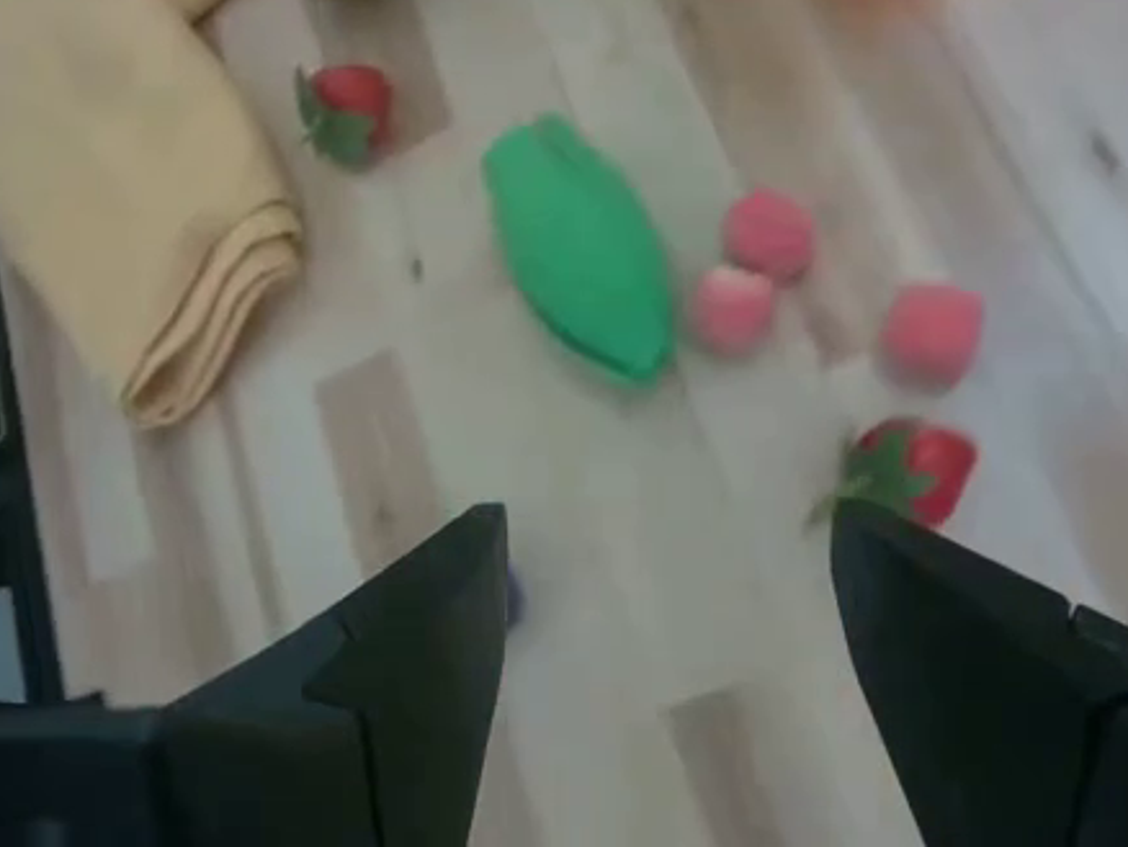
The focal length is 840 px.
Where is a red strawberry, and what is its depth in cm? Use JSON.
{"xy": [346, 96], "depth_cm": 31.1}
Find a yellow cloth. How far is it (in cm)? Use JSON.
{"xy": [122, 186], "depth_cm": 34.7}
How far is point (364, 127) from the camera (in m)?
0.31
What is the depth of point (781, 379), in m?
0.27
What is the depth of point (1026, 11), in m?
0.27
